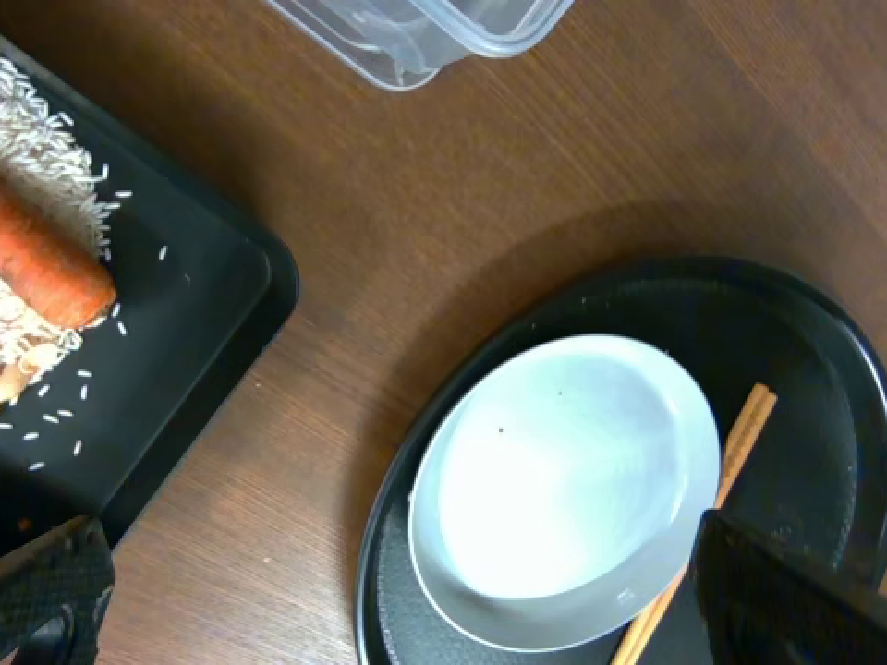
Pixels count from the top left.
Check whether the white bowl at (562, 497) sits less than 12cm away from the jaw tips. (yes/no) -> No.
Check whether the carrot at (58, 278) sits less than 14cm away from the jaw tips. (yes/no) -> No.
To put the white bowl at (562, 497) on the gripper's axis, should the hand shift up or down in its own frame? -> Down.
